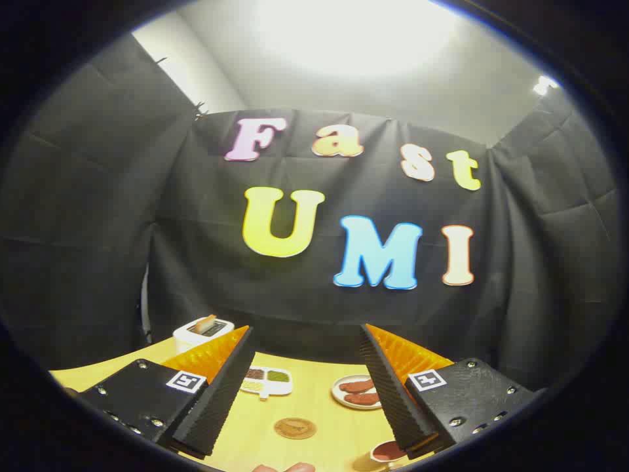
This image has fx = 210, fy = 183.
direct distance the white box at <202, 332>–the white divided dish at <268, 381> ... 9.5 in
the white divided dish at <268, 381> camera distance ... 17.8 in
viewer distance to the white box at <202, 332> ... 18.2 in
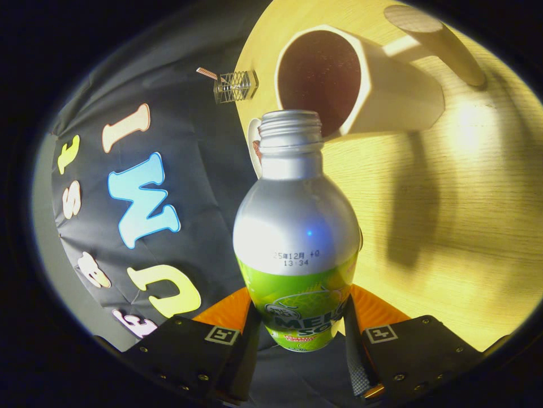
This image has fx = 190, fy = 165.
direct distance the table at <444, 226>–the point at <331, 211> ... 6.7 in
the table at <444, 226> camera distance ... 5.2 in
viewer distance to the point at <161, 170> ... 23.3 in
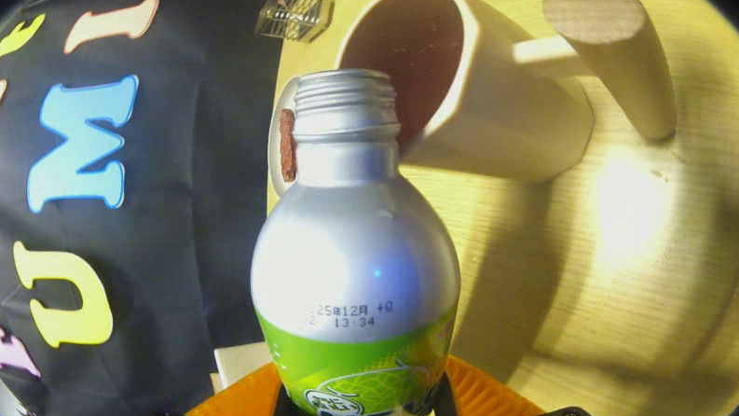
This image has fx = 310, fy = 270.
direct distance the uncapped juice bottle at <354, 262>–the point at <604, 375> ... 7.3 in
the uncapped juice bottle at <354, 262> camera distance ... 2.8 in
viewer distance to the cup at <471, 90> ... 3.6 in
